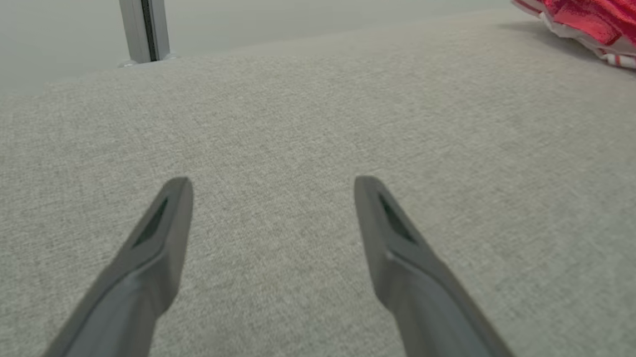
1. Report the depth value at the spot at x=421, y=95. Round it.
about 26 cm
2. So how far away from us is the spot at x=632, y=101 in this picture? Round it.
about 28 cm
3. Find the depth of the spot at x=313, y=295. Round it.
about 14 cm
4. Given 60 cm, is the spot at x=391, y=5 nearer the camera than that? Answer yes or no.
no
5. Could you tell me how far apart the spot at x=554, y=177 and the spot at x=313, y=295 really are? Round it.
about 14 cm
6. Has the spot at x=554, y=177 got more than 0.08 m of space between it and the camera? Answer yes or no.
yes
